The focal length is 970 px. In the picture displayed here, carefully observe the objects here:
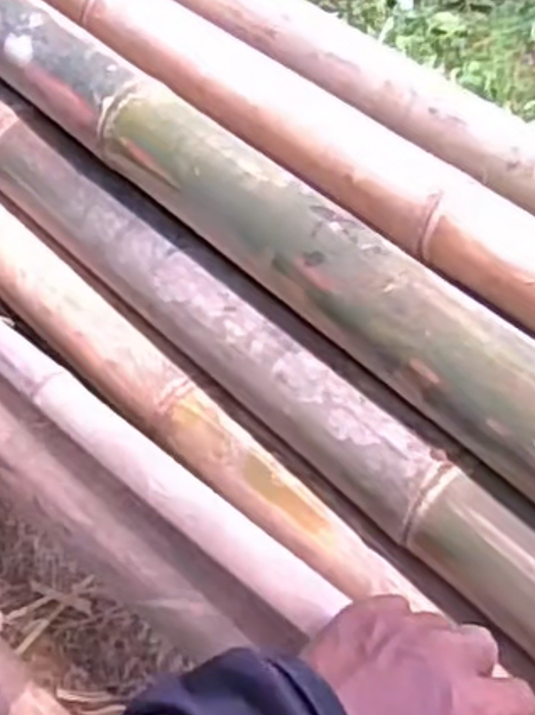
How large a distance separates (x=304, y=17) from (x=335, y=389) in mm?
571

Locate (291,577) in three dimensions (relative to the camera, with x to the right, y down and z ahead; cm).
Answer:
(1.2, 12.8, 59.3)

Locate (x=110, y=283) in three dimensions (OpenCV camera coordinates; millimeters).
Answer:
(-138, -65, 840)

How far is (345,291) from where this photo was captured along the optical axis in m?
0.715

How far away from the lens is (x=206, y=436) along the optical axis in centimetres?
78.9

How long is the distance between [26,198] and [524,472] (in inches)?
19.87

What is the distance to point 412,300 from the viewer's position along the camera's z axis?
697mm

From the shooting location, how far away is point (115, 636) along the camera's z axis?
2.527 feet

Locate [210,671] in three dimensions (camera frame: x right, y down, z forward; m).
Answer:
(-0.029, 0.149, 0.480)

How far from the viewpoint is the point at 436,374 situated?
68.5 centimetres

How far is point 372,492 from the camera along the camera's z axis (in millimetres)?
718

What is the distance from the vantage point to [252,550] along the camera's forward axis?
609 millimetres

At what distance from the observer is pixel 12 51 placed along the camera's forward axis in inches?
34.69

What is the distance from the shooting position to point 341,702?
498mm

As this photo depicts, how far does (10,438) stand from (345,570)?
263 mm

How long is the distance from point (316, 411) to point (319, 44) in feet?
1.731
